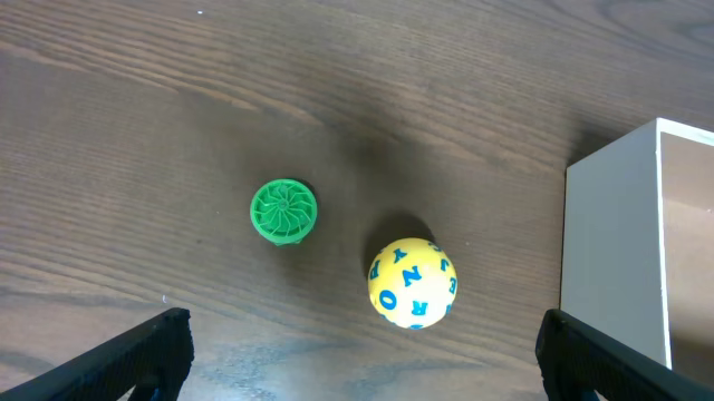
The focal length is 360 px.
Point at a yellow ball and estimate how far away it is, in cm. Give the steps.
Location: (413, 282)
Edge pixels: (412, 238), (412, 328)
Size in the image = 328 - 238 = 90 px
Actual size: about 6.2 cm
Depth = focal length * actual size / size in the image = 360 * 6.2 / 90 = 24.8 cm
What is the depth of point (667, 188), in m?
0.344
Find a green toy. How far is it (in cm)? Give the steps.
Location: (283, 205)
Edge pixels: (261, 187), (307, 234)
Size in the image = sqrt((307 - 261)^2 + (234 - 187)^2) = 66 px
Actual size: about 5.3 cm
Depth = focal length * actual size / size in the image = 360 * 5.3 / 66 = 28.9 cm
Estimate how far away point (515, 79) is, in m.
0.388
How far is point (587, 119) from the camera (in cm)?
38.6
